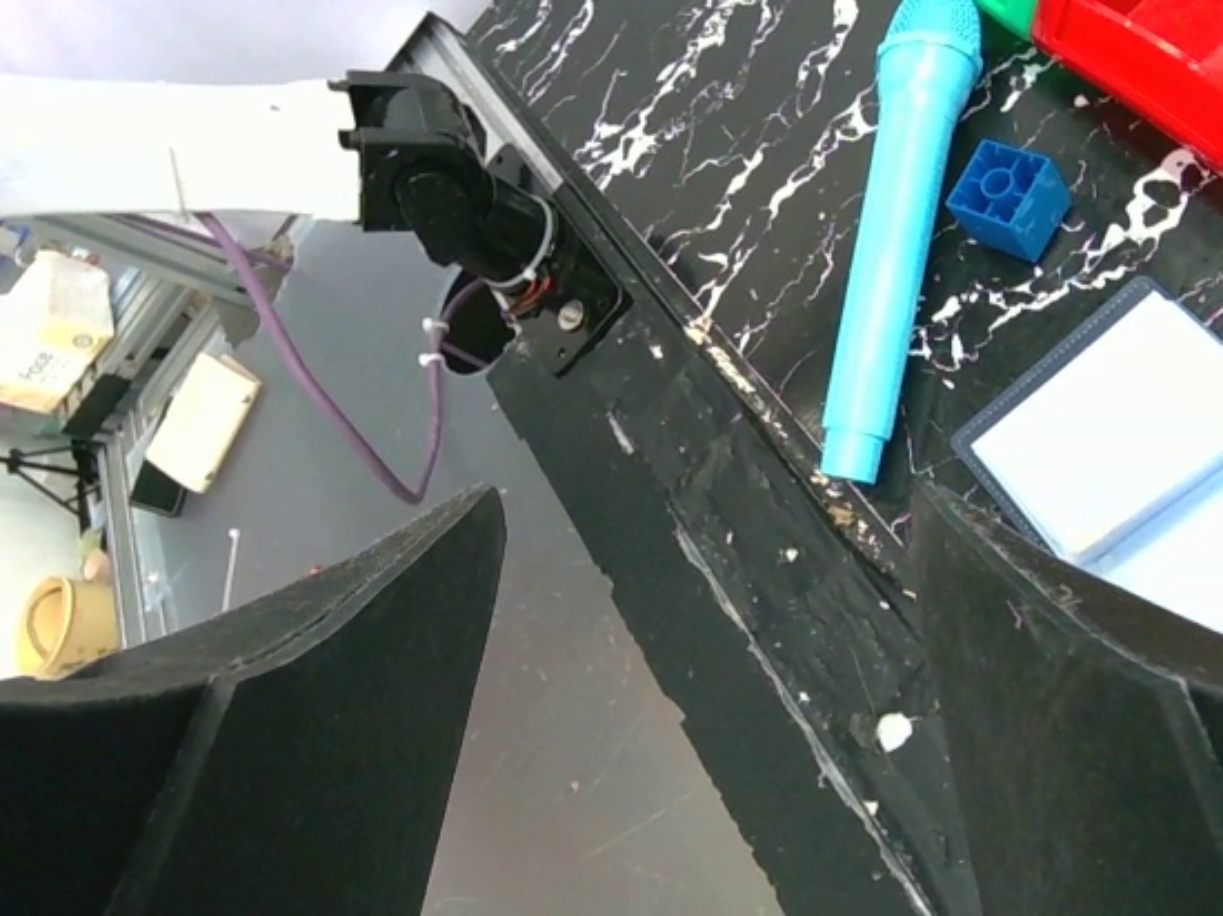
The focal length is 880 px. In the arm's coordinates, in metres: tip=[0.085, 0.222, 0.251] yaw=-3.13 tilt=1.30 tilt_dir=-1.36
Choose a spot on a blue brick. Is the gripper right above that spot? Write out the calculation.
Blue brick: at (1010, 198)
Going straight down, the gripper lands at: (1067, 632)
Error right in the image ≈ 0.011 m, after correcting for the viewing angle (in raw pixels, the point is left of the landing spot)
Error up in the image ≈ 0.169 m
Image right, in the arm's axes = (cos(yaw), sin(yaw)) = (cos(-3.13), sin(-3.13)) = (-1.000, -0.012)
Image up, in the arm's axes = (-sin(yaw), cos(yaw)) = (0.012, -1.000)
Move = error right · image right + error up · image up = 0.011 · (-1.000, -0.012) + 0.169 · (0.012, -1.000) = (-0.009, -0.169) m
New position = tip + move = (0.085, 0.222) + (-0.009, -0.169) = (0.076, 0.053) m
Distance to move = √((-0.009)² + (-0.169)²) = 0.169 m
Lined up (within 0.02 m)? 0.169 ≥ 0.02, so no
